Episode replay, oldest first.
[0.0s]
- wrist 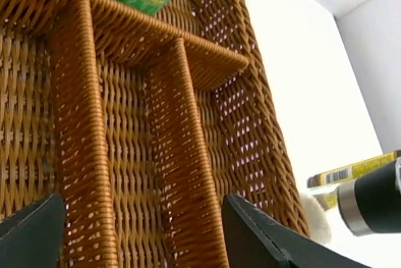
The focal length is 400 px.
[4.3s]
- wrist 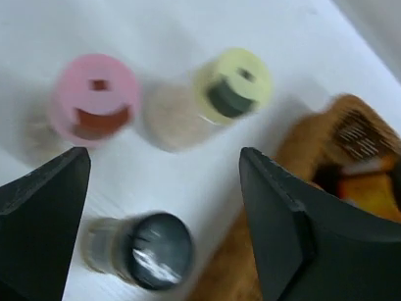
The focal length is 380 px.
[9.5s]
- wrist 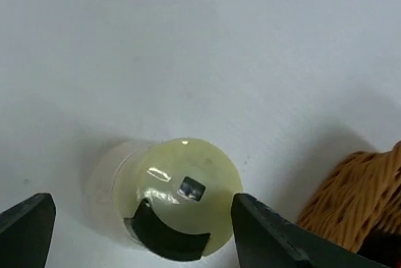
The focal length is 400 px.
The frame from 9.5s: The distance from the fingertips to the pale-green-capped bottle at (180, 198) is 1.5 cm.
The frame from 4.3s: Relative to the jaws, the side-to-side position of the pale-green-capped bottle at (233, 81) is 4.4 cm right.
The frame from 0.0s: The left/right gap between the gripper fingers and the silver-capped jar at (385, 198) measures 18.7 cm right.
